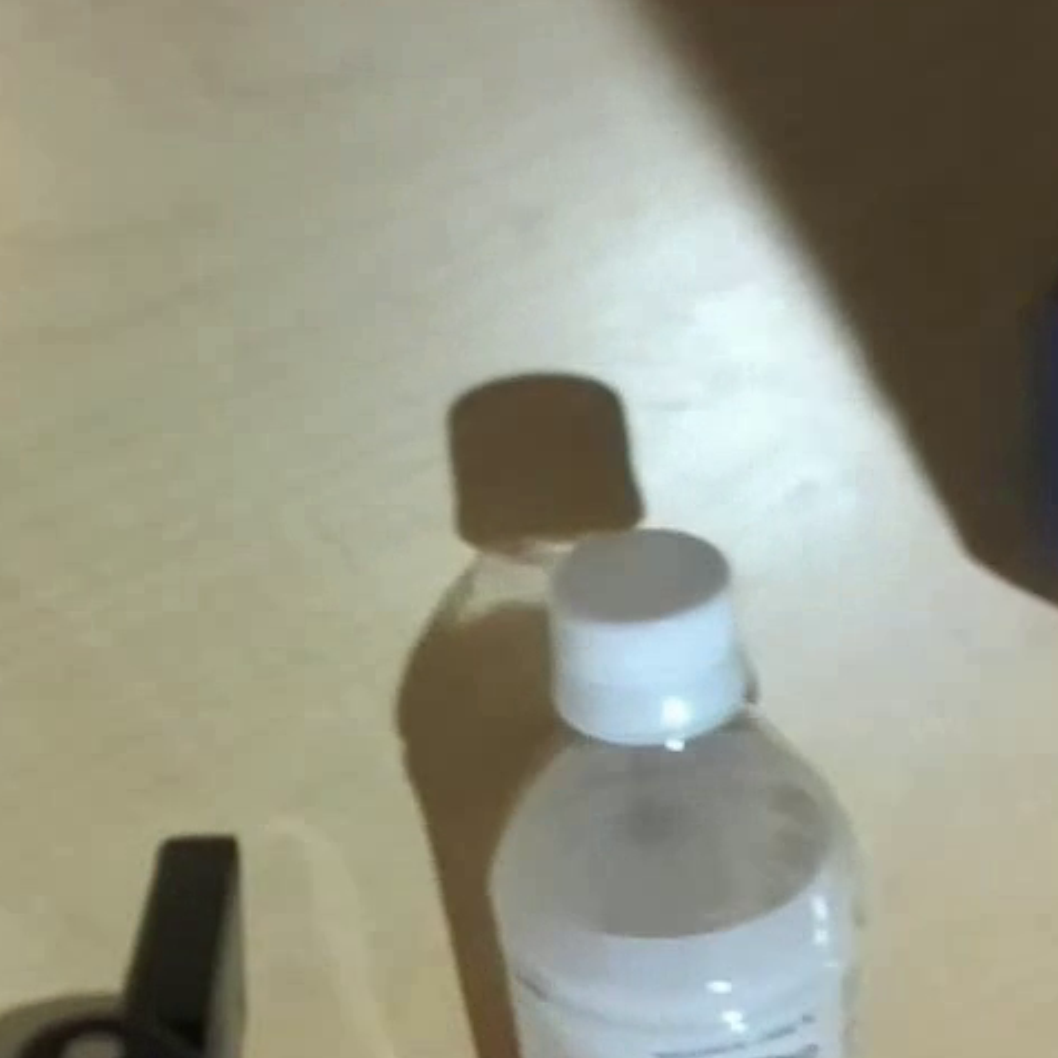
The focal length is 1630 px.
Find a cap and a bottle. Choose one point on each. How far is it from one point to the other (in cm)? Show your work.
Cap: pixel (647, 632), depth ≈ 25.4 cm
Bottle: pixel (676, 861), depth ≈ 26.2 cm
Difference across the image ≈ 3.7 cm
Depth difference = 26.2 - 25.4 = 0.8 cm
Total distance = √(difference across the image² + depth difference²) = √(3.7² + 0.8²) = 3.8 cm
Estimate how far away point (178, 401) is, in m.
0.28
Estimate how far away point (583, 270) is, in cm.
27.3
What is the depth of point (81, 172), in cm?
25.6
